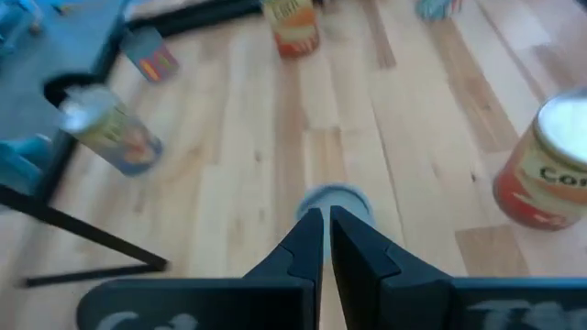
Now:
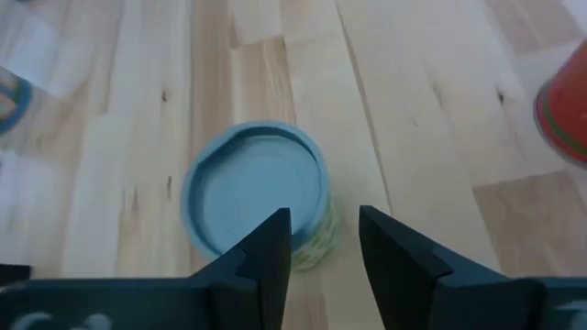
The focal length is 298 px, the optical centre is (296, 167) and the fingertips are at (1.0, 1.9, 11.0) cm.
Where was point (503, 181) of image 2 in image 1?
[473, 228]
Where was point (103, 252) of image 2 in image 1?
[217, 255]
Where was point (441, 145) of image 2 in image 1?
[436, 203]
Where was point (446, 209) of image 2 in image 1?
[438, 242]
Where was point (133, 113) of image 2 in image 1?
[236, 166]
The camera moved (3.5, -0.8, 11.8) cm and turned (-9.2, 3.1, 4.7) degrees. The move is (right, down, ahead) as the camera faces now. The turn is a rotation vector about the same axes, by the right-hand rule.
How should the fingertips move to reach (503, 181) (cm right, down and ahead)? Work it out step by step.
In image 1: (473, 228)
Lens distortion: small
With the camera's turn undone = (473, 228) rotated by (9.2, -3.1, -4.7) degrees = (452, 165)
Shift in x = 452 − 503 = -51 px
Pixels from centre = 452 − 296 = 156 px
Depth = (focal length × move right − pixels from centre × move ahead) ÷ shift = (298 × 3.5 − 156 × 11.8) ÷ (-51) = (1043 − 1840.8) ÷ (-51) = -797.8 ÷ (-51) = 15.6 cm
Right of the camera = (x − centre x) × depth ÷ focal length = (503 − 296) × 15.6 ÷ 298 = 10.8 cm
Down from the camera = (y − centre y) × depth ÷ focal length = (181 − 167) × 15.6 ÷ 298 = 0.7 cm
Offset = (right, down, depth) − fingertips = (10.8, 0.7, 15.6) − (1.0, 1.9, 11.0) = (9.8, -1.2, 4.6) cm
Between the fingers? no
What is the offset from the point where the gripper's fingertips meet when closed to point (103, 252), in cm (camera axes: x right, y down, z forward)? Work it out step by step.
In image 1: (217, 255)
Lens distortion: small
With the camera's turn undone = (217, 255) rotated by (9.2, -3.1, -4.7) degrees = (208, 212)
Shift in x = 208 − 103 = 105 px
Pixels from centre = 208 − 296 = -88 px
Depth = (focal length × move right − pixels from centre × move ahead) ÷ shift = (298 × 3.5 − (-88) × 11.8) ÷ 105 = (1043 − (-1038.4)) ÷ 105 = 2081.4 ÷ 105 = 19.8 cm
Right of the camera ≈ -13.0 cm
Down from the camera ≈ 5.7 cm
Offset = (right, down, depth) − fingertips = (-13.0, 5.7, 19.8) − (1.0, 1.9, 11.0) = (-14.0, 3.8, 8.8) cm
Between the fingers? no
